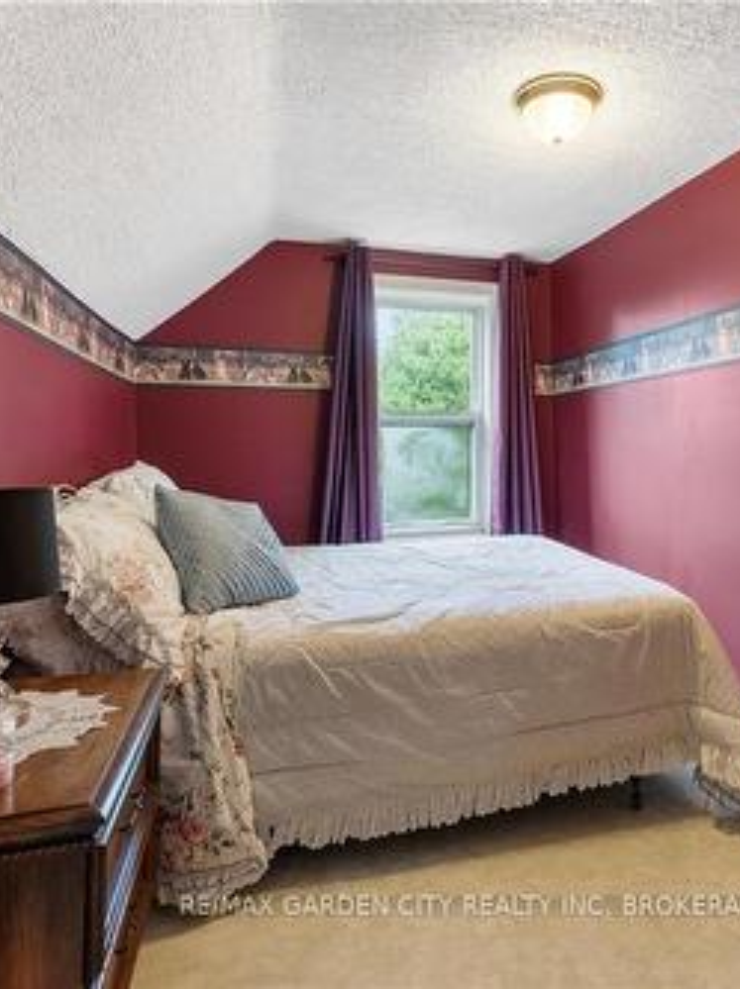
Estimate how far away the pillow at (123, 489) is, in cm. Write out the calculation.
Edge pixels: (80, 488), (155, 521)
Actual size ≈ 27.4 cm
Size in the image = √((155 - 80)² + (521 - 488)²) = 82 px
Focal length ≈ 710 px
Depth = focal length · actual size / size in the image = 710 · 27.4 / 82 = 237.2 cm
